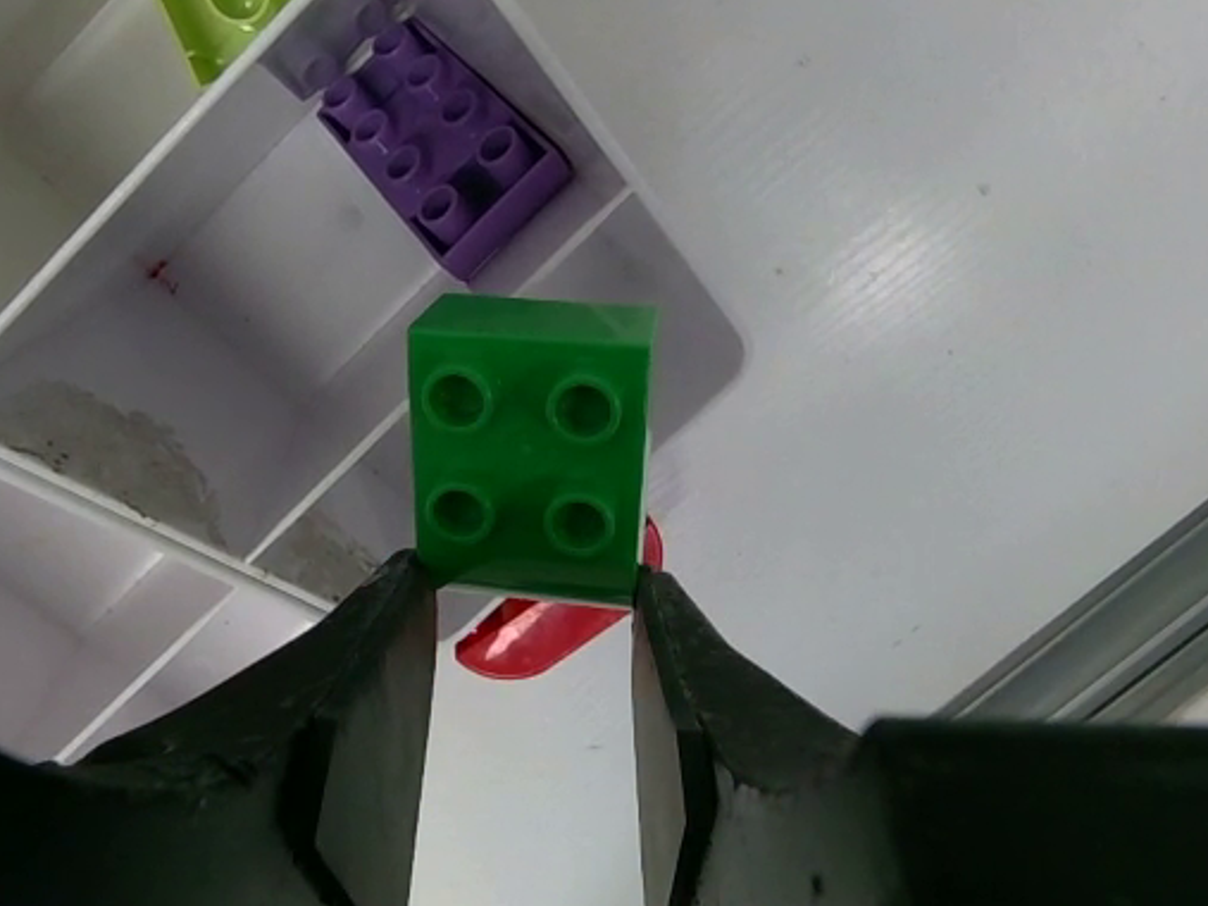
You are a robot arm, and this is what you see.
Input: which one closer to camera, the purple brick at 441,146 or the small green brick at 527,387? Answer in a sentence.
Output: Of the purple brick at 441,146 and the small green brick at 527,387, the lower depth value goes to the small green brick.
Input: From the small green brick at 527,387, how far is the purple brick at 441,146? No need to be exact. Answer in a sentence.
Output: The Euclidean distance from the small green brick at 527,387 to the purple brick at 441,146 measures 4 inches.
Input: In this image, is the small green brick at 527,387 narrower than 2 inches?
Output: Yes.
